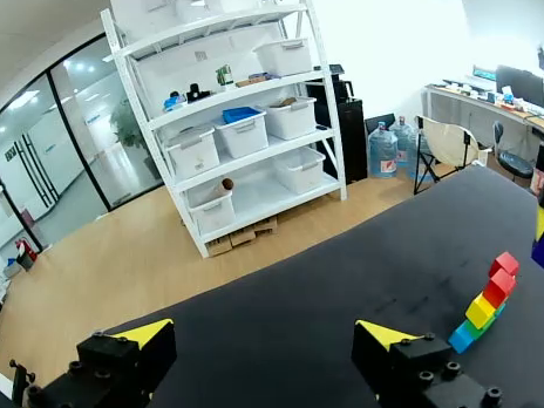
**Question:** Is the distance from the camera to the spot at pixel 385,182 smaller than the distance from the camera to the spot at pixel 421,117?
**Answer:** no

**Question:** Is the distance from the camera to the spot at pixel 444,119 smaller than the distance from the camera to the spot at pixel 96,217?
**Answer:** yes

**Question:** i need the depth for the spot at pixel 345,77
Roughly is fine.
**Answer:** 1.9 m

**Question:** Could you tell me how far apart the spot at pixel 444,119 and the spot at pixel 96,217 really are? Roughly is fine.
**Answer:** 4.4 m

**Question:** What's the depth to the spot at pixel 417,62? Roughly is fine.
**Answer:** 2.0 m

**Question:** From the spot at pixel 417,62, how far is the spot at pixel 369,63? Roughly is fine.
**Answer:** 0.7 m

**Question:** Please tell me the depth of the spot at pixel 369,63 as seen from the camera. Roughly is fine.
**Answer:** 1.9 m

